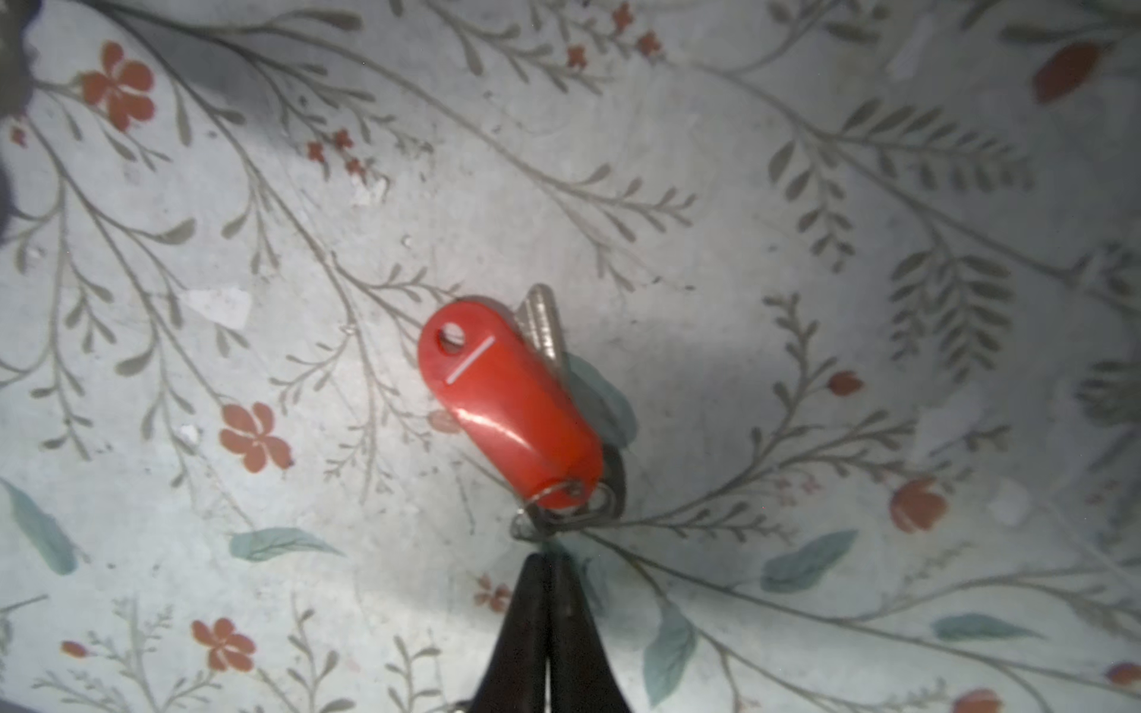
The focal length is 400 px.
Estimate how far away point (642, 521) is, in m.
0.094
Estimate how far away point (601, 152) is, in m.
0.078
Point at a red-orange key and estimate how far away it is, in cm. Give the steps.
Position in the image: (489, 379)
Edges: (434, 313), (588, 497)
Apparent size = √((588 − 434)² + (497 − 313)²) = 240 px
Real size ≈ 5.0 cm
Distance from the camera = focal length × real size ÷ apparent size = 400 × 5.0 ÷ 240 = 8.3 cm
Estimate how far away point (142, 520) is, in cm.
10.6
